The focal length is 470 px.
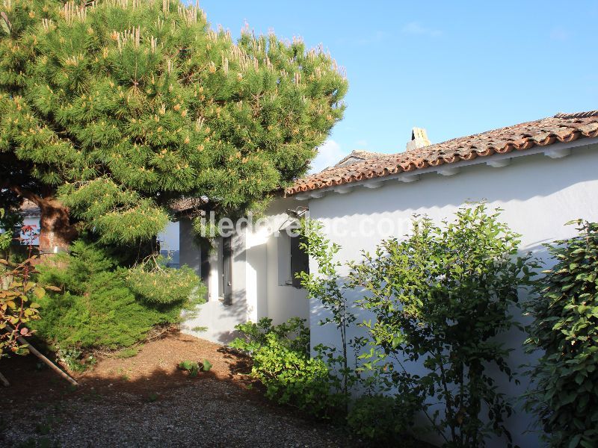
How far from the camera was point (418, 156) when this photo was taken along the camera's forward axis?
21.6ft

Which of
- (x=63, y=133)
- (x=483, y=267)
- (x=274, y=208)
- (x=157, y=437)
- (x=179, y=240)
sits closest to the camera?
(x=483, y=267)

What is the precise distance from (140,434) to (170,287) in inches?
109

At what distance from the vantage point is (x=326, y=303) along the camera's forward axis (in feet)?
23.3

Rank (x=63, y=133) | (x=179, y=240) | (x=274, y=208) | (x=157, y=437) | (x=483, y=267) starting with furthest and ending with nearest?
(x=179, y=240), (x=274, y=208), (x=63, y=133), (x=157, y=437), (x=483, y=267)

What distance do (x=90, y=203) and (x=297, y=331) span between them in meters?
4.44

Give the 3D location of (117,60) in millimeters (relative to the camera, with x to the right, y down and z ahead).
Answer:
(-2453, -2213, 6383)

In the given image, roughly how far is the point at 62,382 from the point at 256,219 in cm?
435

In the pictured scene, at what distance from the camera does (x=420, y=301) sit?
509 centimetres

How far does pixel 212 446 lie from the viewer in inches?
229

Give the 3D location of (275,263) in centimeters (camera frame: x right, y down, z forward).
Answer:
(-51, 88, 1023)

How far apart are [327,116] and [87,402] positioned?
6.36 metres

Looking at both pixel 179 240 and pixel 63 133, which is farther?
pixel 179 240

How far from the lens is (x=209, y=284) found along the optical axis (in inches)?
458

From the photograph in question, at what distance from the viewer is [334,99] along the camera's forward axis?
32.0ft

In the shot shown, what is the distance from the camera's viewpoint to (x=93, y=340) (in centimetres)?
861

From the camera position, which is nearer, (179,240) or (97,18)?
(97,18)

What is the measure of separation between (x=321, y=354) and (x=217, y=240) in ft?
16.5

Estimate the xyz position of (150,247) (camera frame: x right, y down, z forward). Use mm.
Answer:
(-2958, 471, 9388)

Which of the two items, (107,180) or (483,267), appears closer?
(483,267)

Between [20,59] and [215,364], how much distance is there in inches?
250

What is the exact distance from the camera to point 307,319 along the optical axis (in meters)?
9.38

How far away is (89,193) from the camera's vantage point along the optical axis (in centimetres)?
670
